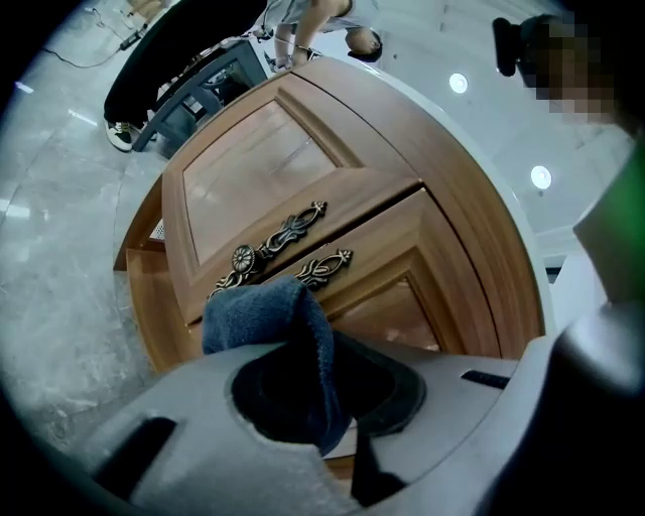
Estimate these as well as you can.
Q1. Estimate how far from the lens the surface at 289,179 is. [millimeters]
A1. 132 millimeters.

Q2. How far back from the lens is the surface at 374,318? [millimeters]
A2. 110 millimeters.

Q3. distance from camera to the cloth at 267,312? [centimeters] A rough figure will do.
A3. 9 centimeters.

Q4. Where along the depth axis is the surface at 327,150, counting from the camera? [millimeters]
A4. 126 millimeters.

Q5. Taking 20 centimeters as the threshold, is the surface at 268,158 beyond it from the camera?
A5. No.

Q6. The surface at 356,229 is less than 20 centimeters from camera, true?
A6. Yes.

